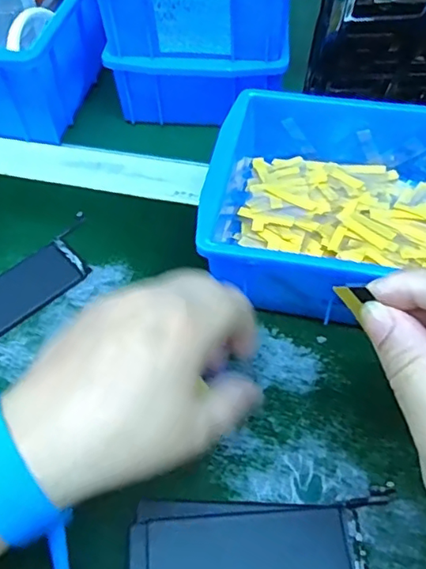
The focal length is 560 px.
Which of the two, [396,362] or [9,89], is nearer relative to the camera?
[396,362]

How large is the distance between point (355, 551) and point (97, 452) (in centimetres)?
13.1

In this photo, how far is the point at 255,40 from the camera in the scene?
36.5 centimetres

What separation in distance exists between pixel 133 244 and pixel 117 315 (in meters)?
0.148

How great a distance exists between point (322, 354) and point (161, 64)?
229 mm

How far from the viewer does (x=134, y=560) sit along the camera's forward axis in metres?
0.255

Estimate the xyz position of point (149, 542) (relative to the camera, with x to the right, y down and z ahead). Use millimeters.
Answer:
(-29, 117, 258)

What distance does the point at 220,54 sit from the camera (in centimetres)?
37.7

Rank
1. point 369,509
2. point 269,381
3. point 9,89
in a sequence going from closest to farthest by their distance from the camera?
point 369,509, point 269,381, point 9,89

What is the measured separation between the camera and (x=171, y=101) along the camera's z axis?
417mm

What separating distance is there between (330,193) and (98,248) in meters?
0.157

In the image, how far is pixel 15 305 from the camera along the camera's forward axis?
34.1 cm

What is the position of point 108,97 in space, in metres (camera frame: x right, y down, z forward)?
(-0.089, -0.160, 0.467)

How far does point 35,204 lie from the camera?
15.23 inches

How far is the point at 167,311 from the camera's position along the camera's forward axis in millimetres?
231

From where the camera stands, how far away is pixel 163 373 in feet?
0.708

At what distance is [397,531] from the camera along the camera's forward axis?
10.52 inches

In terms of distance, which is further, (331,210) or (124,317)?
(331,210)

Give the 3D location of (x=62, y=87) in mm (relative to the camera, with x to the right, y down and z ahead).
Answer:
(-114, -148, 409)

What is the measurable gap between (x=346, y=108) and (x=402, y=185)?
0.064 meters

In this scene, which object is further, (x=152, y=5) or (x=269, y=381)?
(x=152, y=5)

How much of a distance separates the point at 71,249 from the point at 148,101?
135 millimetres

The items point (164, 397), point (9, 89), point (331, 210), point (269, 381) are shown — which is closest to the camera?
point (164, 397)
